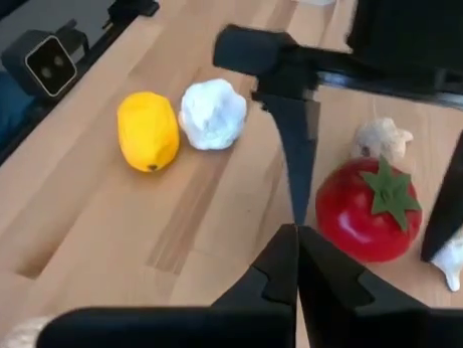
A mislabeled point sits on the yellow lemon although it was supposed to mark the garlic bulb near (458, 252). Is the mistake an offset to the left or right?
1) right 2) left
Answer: 2)
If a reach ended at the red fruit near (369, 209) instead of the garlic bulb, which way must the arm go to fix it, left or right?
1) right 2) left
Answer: 1)
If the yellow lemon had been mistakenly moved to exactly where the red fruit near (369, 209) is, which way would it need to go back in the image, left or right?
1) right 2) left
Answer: 2)
